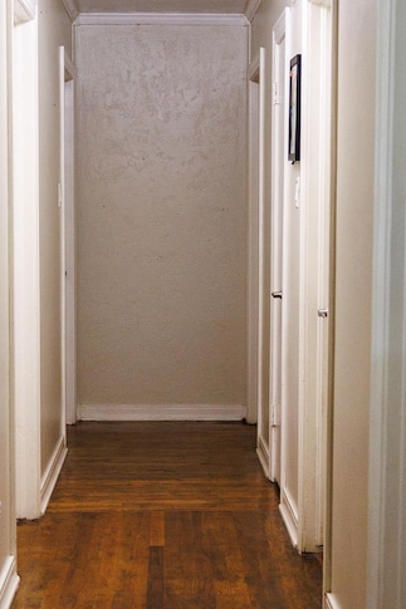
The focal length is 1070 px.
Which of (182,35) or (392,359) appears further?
(182,35)

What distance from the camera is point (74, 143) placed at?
269 inches

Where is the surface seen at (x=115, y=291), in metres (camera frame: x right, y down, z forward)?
(-0.57, -0.08, 6.97)

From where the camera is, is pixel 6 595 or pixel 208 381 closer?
pixel 6 595

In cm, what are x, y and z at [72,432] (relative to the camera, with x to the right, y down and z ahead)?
(-81, 80, 663)

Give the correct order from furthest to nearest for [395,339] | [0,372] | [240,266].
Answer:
[240,266] → [0,372] → [395,339]

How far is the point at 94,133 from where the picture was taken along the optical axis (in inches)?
270

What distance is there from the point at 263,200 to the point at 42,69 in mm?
1581

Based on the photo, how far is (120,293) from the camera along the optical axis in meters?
6.97

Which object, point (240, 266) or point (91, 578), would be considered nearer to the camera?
point (91, 578)

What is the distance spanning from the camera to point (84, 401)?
7036 millimetres

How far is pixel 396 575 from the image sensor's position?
2.13 metres

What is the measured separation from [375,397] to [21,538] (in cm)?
262

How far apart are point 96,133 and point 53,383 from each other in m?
2.07

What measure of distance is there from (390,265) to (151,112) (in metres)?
4.97

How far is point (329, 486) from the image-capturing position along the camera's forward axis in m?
3.61

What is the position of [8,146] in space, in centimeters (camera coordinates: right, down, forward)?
(-68, -56, 375)

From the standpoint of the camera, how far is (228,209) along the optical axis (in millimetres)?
6939

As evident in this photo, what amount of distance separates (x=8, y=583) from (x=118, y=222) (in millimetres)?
3583

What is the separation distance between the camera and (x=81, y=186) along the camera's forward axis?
6.91 m

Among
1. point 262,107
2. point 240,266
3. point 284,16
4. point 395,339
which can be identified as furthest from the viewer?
point 240,266

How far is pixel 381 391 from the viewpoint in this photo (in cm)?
212

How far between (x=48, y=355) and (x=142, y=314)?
189cm
